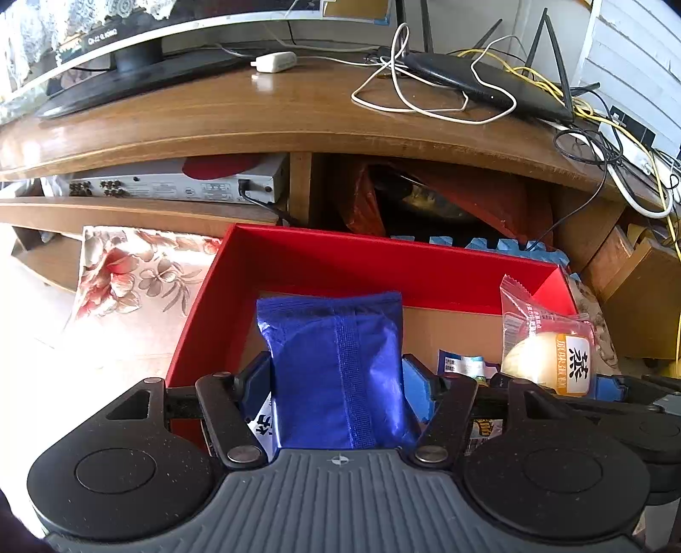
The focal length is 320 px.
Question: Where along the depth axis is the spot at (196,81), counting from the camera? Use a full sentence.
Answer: From where the picture was taken, the spot at (196,81) is about 13.1 in away.

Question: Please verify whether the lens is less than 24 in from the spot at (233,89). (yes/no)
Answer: yes

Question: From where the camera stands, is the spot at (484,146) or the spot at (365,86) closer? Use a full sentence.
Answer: In the comparison between the spot at (484,146) and the spot at (365,86), the closer to the camera is the spot at (484,146).

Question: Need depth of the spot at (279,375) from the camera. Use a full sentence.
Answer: The range from the camera to the spot at (279,375) is 5.4 in.

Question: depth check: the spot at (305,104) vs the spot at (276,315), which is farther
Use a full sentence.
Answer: Of the spot at (305,104) and the spot at (276,315), the camera is farther from the spot at (305,104).

